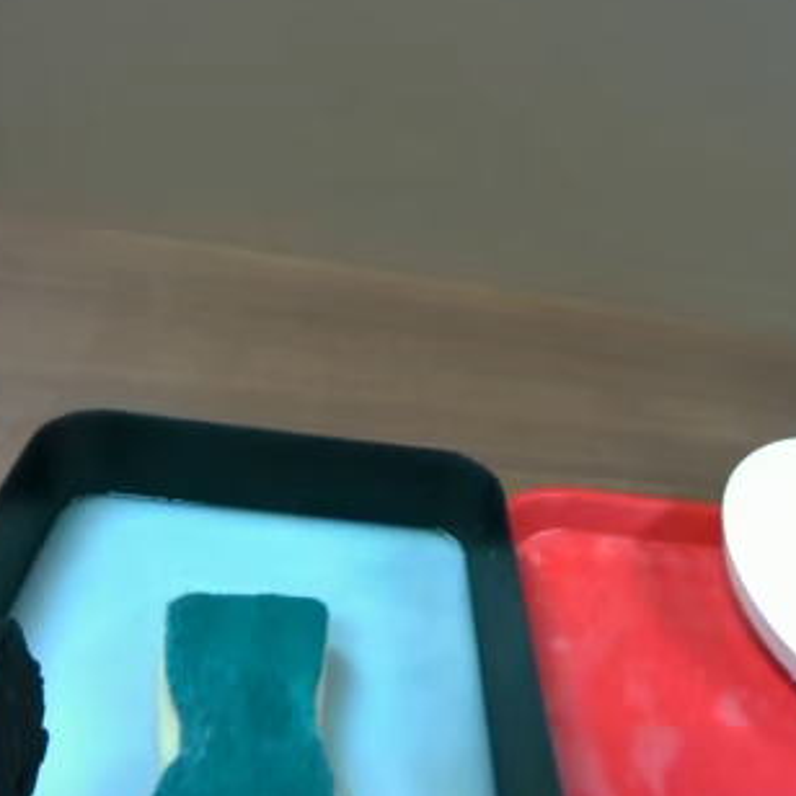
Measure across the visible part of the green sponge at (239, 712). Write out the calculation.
Real size ≈ 4.6 cm
Endpoints: (161, 712), (316, 712)
Size in the image = 316 − 161 = 155 px
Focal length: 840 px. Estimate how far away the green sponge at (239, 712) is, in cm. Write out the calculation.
Distance = focal length × real size / size in the image = 840 × 4.6 / 155 = 24.9 cm
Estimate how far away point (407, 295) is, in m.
0.59
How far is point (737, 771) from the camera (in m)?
0.30
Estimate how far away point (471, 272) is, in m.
0.63
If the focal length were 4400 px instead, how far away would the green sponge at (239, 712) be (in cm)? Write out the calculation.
Distance = focal length × real size / size in the image = 4400 × 4.6 / 155 = 130.6 cm
